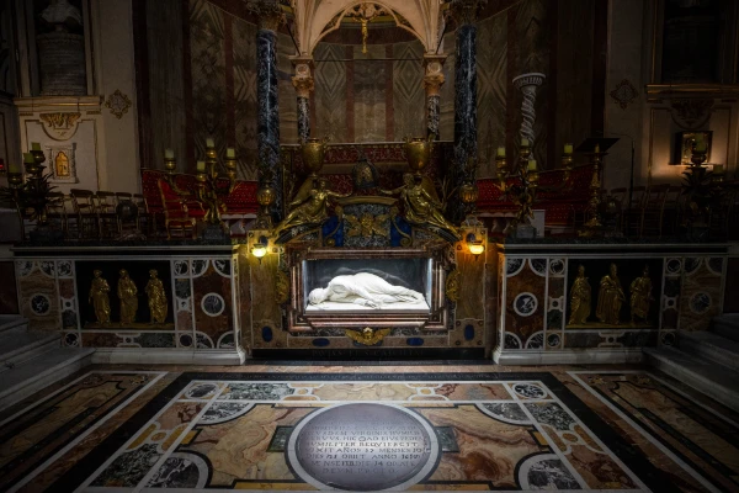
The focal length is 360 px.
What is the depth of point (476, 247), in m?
4.17
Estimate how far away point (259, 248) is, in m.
4.16
